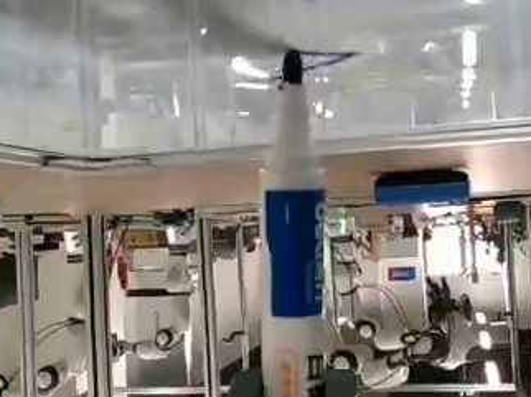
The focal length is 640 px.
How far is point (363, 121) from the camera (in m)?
0.26
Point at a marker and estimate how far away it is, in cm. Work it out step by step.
Pixel: (292, 200)
Opposite edges: (267, 315), (320, 315)
Span in pixels = 320 - 267 = 53 px
True span: about 1.1 cm
Depth = focal length * true span / span in pixels = 640 * 1.1 / 53 = 13.3 cm
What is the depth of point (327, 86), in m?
0.19
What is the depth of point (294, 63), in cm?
13.8
